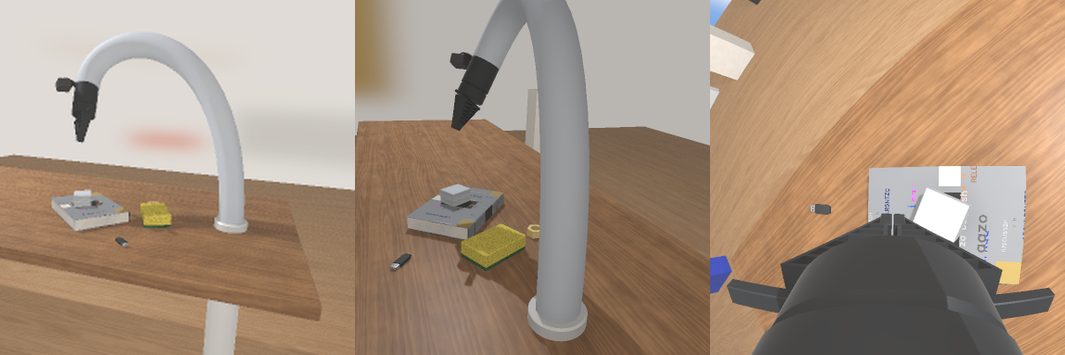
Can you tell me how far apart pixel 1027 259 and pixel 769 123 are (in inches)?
73.46

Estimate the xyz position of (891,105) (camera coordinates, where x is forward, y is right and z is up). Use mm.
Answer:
(389, 6, 117)

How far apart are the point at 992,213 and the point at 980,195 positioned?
0.026 meters

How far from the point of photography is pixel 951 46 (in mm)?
349

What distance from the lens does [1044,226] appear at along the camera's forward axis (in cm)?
27.5

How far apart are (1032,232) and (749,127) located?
2.132 metres

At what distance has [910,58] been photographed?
1.247 ft

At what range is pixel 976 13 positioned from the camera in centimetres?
33.2

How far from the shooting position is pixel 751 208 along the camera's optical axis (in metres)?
1.750

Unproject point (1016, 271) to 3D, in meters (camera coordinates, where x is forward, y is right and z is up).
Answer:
(0.261, 0.159, -0.115)

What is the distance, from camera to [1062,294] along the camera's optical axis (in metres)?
0.251

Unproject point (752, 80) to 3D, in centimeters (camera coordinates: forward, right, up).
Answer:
(190.5, -122.5, 89.1)

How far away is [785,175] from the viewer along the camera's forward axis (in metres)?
1.571

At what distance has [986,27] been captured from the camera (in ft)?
1.061

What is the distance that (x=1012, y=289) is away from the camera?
0.935 feet

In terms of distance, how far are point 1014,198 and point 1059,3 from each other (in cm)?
34.4

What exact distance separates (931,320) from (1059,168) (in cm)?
32.7
